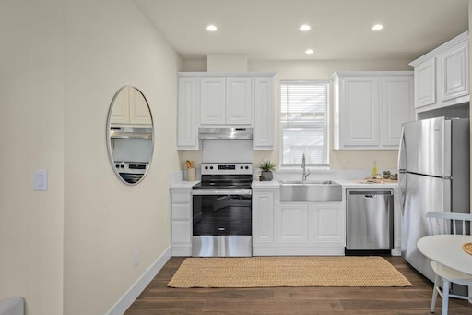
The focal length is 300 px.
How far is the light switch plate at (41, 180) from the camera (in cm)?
176.1
